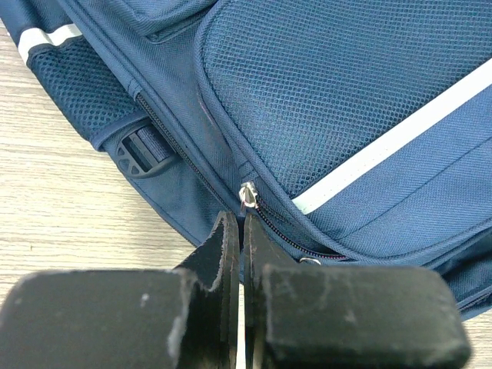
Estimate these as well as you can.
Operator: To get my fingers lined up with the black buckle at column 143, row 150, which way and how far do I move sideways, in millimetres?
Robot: 62 mm to the left
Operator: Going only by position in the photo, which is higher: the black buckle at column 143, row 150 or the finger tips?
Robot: the black buckle at column 143, row 150
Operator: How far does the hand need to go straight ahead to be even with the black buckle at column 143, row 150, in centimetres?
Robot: 6.0 cm
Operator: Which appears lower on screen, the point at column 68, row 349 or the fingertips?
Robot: the point at column 68, row 349
